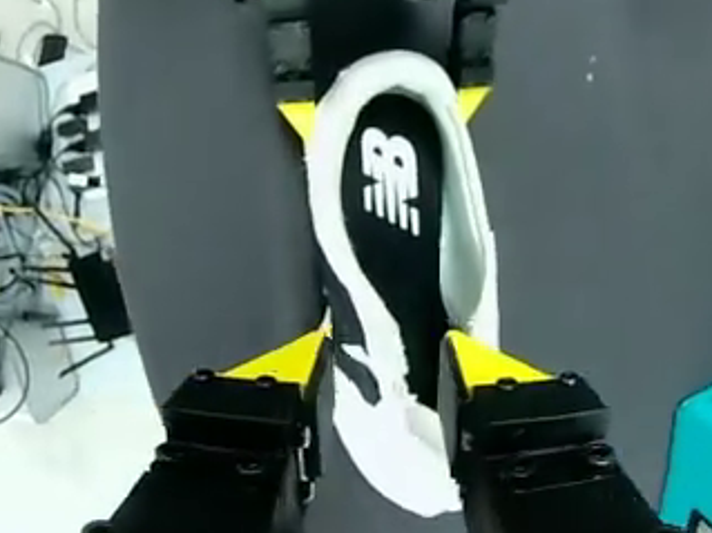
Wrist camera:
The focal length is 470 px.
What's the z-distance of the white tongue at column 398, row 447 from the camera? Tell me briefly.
Close to 26.4 cm.
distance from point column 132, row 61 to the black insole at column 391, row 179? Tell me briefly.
Best guess: 19.7 cm.
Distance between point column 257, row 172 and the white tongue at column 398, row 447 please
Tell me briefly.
Looks like 18.9 cm.
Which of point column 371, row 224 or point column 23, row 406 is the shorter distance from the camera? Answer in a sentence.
Pretty sure it's point column 371, row 224.
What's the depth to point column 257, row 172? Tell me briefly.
29.3 cm.
